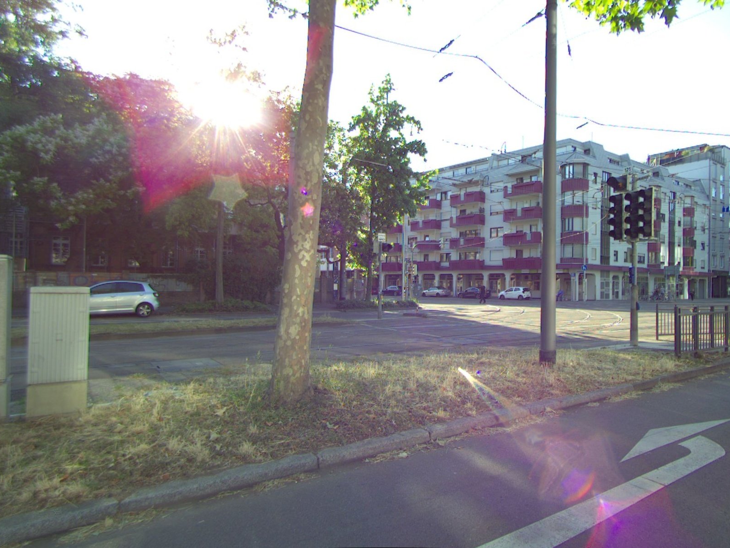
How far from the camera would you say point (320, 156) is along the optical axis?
472 cm

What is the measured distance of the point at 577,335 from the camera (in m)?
12.9

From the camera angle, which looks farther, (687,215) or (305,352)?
(687,215)

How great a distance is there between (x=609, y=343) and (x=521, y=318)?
8.96 metres

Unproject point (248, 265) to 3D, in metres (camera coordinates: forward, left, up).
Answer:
(27.80, 7.09, 0.50)

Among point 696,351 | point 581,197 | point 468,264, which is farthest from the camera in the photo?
point 468,264

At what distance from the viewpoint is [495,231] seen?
55824 mm

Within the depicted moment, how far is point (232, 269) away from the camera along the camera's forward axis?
2712cm

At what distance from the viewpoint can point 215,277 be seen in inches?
906

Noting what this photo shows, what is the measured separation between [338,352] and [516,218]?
4829cm

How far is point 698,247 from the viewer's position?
219 feet

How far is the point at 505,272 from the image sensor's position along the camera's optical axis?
2139 inches

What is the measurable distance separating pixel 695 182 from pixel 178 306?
258ft

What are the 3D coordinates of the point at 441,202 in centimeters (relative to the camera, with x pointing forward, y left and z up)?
(6226, -1071, 950)

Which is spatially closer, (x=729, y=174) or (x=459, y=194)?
(x=459, y=194)

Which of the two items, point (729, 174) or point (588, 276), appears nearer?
point (588, 276)

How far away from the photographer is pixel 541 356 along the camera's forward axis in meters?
6.92

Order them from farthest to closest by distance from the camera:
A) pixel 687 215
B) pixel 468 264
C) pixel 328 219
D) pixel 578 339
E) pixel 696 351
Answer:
1. pixel 687 215
2. pixel 468 264
3. pixel 328 219
4. pixel 578 339
5. pixel 696 351

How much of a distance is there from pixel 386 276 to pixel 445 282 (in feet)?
42.5

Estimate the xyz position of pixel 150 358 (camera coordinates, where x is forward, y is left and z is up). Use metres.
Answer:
(8.94, 4.17, -1.58)

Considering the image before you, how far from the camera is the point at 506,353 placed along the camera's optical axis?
26.5 ft

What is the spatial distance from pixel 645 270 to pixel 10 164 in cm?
5493

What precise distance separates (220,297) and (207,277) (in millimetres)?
4239
